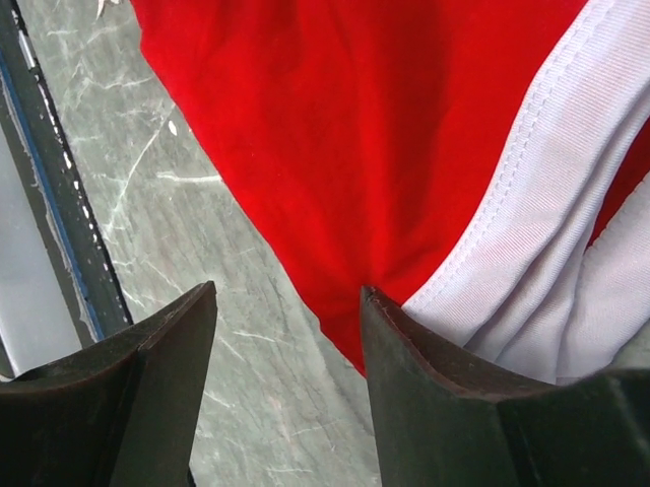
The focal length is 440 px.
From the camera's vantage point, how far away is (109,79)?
0.803 ft

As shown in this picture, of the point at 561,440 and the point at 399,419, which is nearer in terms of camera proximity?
the point at 561,440

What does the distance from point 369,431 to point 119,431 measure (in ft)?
0.398

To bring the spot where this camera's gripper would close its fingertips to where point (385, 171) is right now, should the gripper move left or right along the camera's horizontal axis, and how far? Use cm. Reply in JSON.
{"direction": "right", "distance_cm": 3.0}

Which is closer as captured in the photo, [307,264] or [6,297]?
[307,264]

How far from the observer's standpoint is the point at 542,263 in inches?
4.18

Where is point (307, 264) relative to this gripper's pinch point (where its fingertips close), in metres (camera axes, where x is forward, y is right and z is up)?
(0.002, 0.007, 0.011)

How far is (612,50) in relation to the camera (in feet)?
0.285

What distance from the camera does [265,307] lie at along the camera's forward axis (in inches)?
7.80

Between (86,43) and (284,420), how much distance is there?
0.241 meters

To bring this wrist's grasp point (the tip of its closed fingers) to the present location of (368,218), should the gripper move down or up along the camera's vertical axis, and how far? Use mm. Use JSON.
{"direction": "up", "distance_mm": 26}

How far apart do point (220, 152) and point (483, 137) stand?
88 millimetres

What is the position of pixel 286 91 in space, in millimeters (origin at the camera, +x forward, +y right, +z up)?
(136, -12, 47)

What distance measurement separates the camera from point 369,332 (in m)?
0.129

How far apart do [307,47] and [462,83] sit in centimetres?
4.8

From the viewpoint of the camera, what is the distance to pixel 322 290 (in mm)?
152

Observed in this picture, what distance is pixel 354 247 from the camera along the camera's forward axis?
140 mm

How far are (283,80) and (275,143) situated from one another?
19mm

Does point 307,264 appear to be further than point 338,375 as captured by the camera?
No

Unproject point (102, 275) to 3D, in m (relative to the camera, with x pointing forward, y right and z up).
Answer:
(0.322, -0.168, -0.024)

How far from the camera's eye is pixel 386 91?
11.8cm

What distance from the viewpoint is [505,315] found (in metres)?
0.113

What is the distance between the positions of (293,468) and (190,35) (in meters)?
0.197

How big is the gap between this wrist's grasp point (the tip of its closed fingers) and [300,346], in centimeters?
4.8

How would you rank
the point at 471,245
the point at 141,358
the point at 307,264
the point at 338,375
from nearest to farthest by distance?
1. the point at 141,358
2. the point at 471,245
3. the point at 307,264
4. the point at 338,375

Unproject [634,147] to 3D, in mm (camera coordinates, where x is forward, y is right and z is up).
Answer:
(95, 65, 20)

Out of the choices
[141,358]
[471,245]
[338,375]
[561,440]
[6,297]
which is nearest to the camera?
[561,440]
